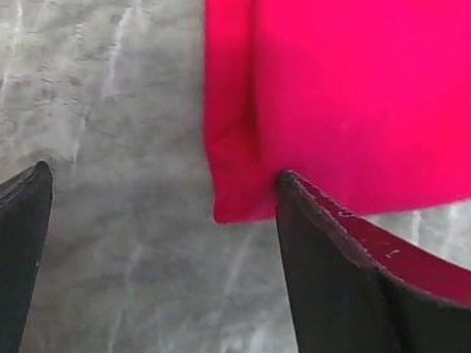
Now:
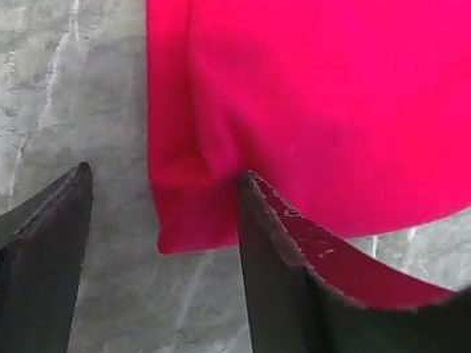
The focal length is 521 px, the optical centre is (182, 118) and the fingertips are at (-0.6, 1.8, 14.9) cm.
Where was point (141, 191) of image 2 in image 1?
[195, 161]
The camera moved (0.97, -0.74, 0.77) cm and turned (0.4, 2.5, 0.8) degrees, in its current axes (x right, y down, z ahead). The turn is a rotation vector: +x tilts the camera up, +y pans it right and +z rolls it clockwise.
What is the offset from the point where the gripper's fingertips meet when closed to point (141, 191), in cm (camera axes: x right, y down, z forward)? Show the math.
Match in image 1: (195, 161)
Lens distortion: small
With the camera's turn undone = (195, 161) rotated by (-0.4, -2.5, -0.8) degrees = (173, 165)
Parallax in x = 173 - 141 = 32 px
Pixels from centre = 173 - 182 = -9 px
Depth = (focal length × move right - pixels from centre × move ahead) / parallax = (521 × 0.97 - (-9) × 0.77) / 32 = (505.37 - (-6.93)) / 32 = 512.3 / 32 = 16.0 cm
Right of the camera = (x - centre x) × depth / focal length = (141 - 182) × 16.0 / 521 = -1.3 cm
Down from the camera = (y - centre y) × depth / focal length = (191 - 118) × 16.0 / 521 = 2.2 cm
From the fingertips = (right, down, depth) - fingertips = (-1.3, 2.2, 16.0) - (-0.6, 1.8, 14.9) = (-0.7, 0.4, 1.1) cm
Between the fingers? maybe
